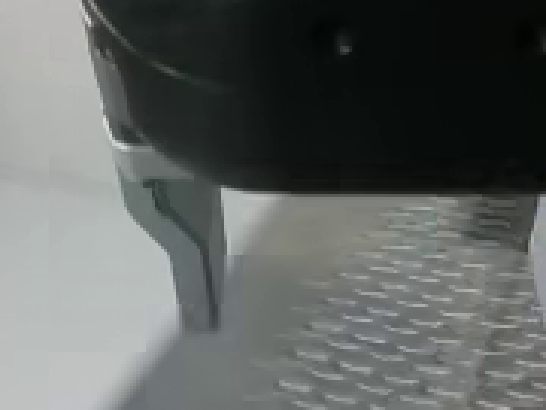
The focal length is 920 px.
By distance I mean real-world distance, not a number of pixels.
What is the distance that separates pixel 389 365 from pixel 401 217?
0.381 feet

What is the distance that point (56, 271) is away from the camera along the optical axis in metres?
1.53

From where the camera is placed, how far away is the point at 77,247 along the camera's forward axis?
158.8cm

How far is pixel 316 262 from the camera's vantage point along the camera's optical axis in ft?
1.47

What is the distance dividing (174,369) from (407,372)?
0.322ft

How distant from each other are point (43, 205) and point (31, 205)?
21 mm

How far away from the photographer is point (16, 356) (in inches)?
53.93

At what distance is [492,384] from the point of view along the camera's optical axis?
0.38m

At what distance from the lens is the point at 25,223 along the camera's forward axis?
164.1cm

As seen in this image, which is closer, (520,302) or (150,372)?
(150,372)

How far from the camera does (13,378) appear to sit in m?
1.33

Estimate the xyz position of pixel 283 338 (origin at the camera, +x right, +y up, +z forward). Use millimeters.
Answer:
(5, -58, 400)

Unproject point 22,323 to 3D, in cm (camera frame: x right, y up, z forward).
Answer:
(-38.4, -18.2, 142.7)

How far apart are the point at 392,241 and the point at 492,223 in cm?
5.8

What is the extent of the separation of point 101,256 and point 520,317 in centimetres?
122.0

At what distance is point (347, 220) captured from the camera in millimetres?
479

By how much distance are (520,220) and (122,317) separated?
41.03 inches

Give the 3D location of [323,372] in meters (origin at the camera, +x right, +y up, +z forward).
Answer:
(0.021, -0.070, 0.383)

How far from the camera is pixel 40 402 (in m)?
1.30
